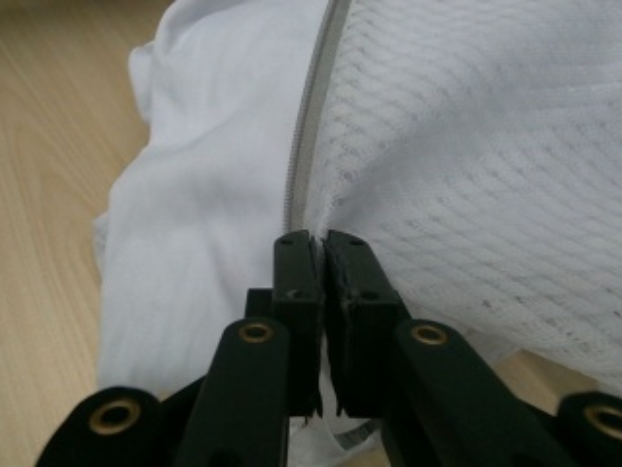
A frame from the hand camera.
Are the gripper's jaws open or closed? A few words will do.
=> Closed, or very nearly
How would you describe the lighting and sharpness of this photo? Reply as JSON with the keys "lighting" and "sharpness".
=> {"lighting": "soft and somewhat dim", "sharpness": "slightly soft"}
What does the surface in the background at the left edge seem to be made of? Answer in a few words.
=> Light wood or wood-look laminate
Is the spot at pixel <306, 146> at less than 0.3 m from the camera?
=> yes
